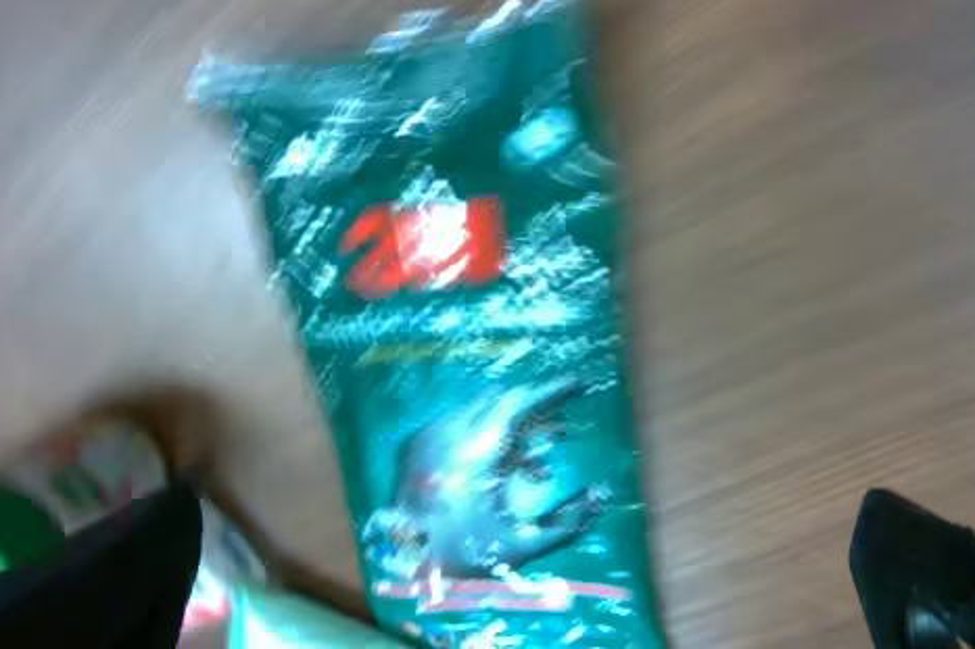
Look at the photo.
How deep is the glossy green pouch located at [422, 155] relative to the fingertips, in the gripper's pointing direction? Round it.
Roughly 16 centimetres.
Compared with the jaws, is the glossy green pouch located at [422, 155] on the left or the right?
Left.
